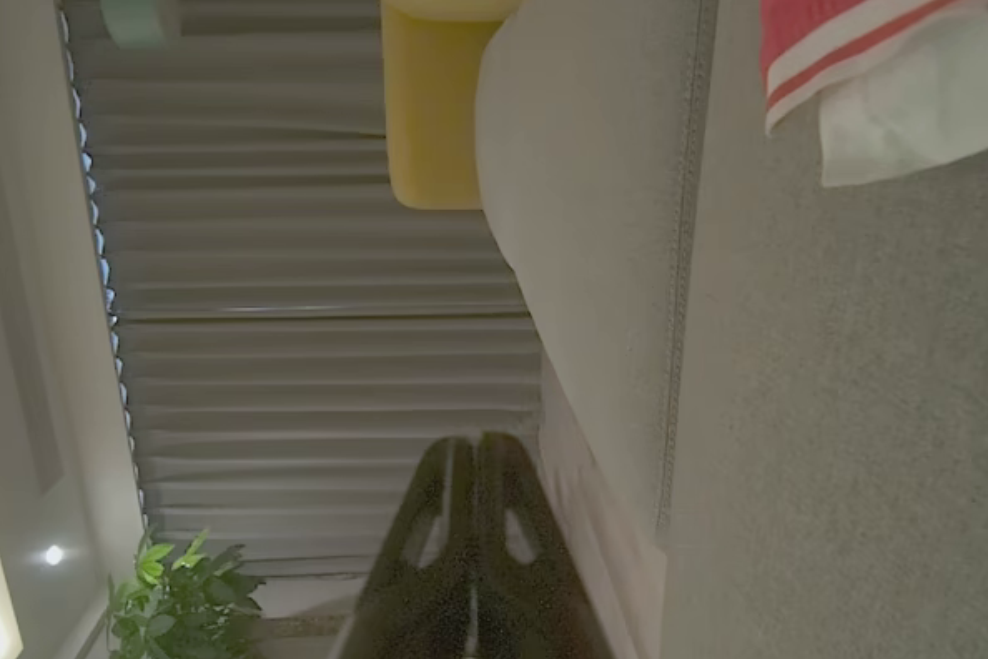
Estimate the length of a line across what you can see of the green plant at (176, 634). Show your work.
True size ≈ 60.2 cm
Edge pixels: (106, 637), (251, 631)
Apparent size = sqrt((251 - 106)^2 + (637 - 631)^2) = 145 px
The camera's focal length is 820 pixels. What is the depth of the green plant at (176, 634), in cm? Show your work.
Depth = focal length * true size / apparent size = 820 * 60.2 / 145 = 340.4 cm
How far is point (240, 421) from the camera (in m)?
4.030
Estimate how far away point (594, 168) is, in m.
0.684
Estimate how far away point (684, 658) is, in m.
0.394
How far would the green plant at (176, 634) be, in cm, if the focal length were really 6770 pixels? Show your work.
Depth = focal length * true size / apparent size = 6770 * 60.2 / 145 = 2810.7 cm
